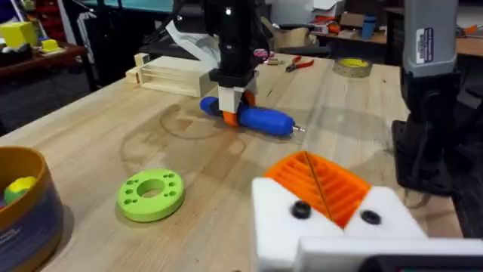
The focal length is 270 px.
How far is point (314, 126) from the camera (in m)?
0.553
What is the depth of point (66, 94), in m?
2.859
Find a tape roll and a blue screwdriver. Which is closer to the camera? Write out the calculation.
Tape roll: at (351, 67), depth ~ 76.4 cm
Blue screwdriver: at (269, 121), depth ~ 50.9 cm
Compare the depths: 50.9 < 76.4
Closer to the camera: blue screwdriver
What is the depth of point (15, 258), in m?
0.272
